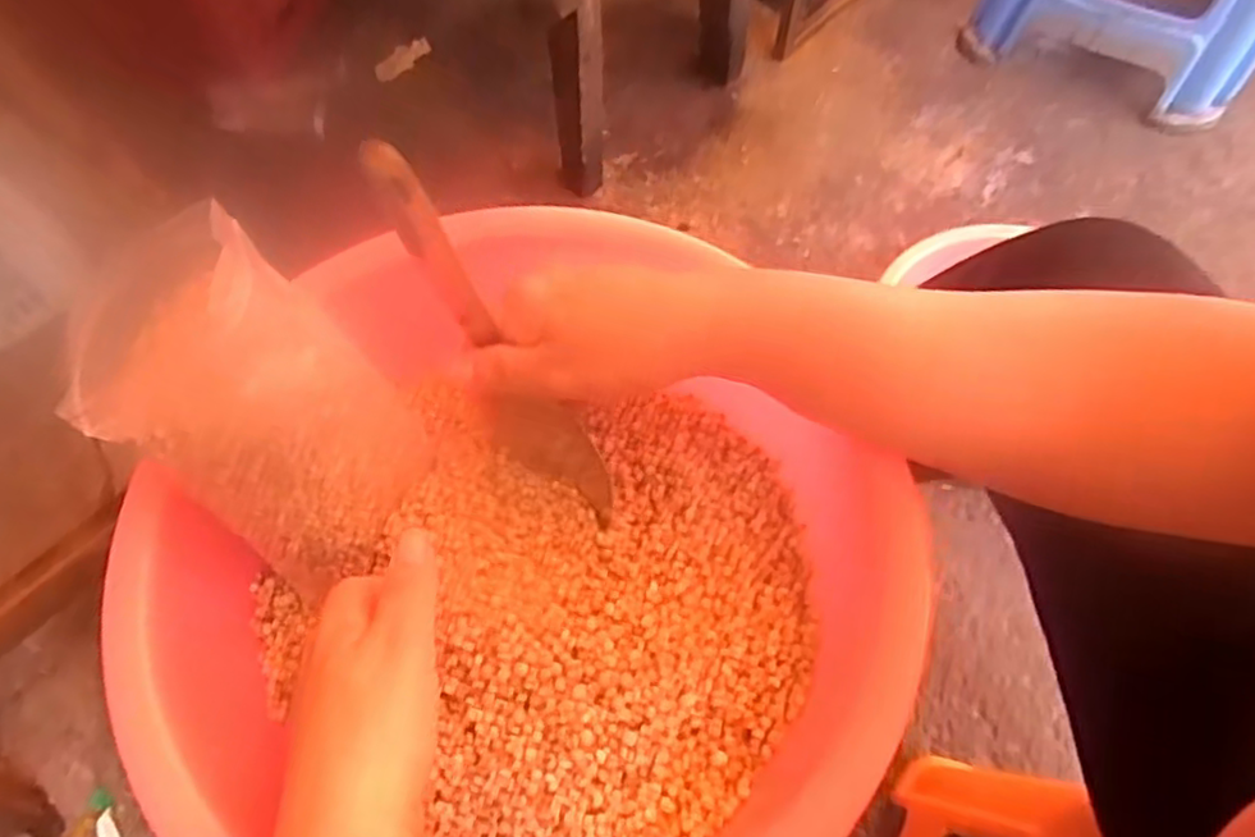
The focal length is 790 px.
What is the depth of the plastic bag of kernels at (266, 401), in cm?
32.3
